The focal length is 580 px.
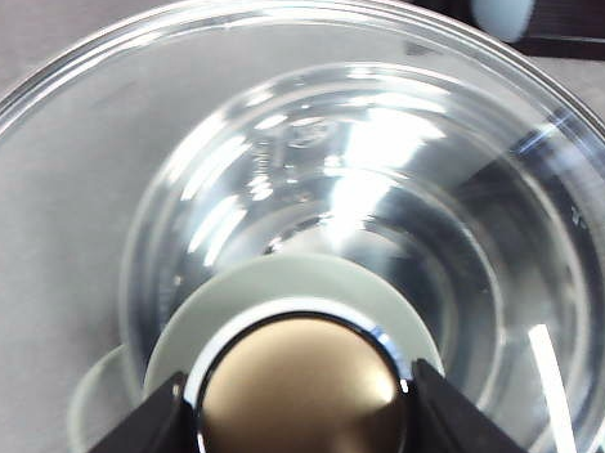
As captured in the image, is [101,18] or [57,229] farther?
[101,18]

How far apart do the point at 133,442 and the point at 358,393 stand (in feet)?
0.133

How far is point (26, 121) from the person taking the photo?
16.8 cm

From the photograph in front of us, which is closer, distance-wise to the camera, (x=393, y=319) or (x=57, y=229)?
(x=393, y=319)

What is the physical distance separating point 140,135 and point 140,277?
205 millimetres

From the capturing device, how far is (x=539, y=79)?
0.180 meters

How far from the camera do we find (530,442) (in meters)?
0.221

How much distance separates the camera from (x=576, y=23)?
1.640 feet

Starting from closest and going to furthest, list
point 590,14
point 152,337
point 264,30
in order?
point 264,30
point 152,337
point 590,14

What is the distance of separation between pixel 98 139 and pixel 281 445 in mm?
384

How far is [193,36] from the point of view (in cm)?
17.8

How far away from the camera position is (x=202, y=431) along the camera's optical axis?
0.337 feet

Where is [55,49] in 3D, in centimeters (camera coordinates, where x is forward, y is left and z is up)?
(46.3, 19.1, 13.7)

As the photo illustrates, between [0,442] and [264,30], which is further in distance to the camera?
[0,442]

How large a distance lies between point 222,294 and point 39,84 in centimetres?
8.5

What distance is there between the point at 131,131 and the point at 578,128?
342 mm

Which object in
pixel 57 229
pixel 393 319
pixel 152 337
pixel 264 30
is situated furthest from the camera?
pixel 57 229

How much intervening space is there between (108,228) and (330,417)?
1.163 ft

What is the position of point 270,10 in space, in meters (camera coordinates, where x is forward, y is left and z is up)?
(0.180, 0.010, 0.066)

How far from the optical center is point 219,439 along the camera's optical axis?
0.302 ft

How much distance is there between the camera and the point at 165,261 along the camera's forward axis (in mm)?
275

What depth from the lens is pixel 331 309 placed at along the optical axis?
4.44 inches

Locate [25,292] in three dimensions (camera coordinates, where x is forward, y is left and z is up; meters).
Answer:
(0.402, 0.189, -0.045)
